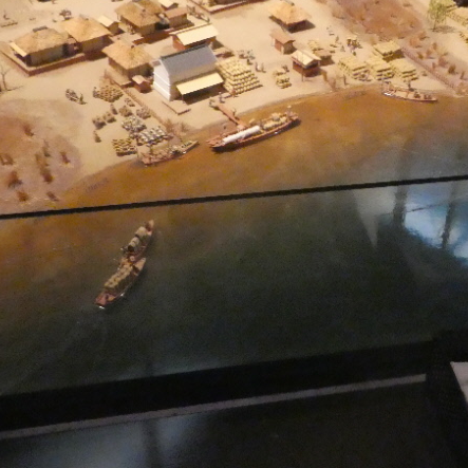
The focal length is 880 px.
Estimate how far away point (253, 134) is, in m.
1.377
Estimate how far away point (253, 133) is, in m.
1.377
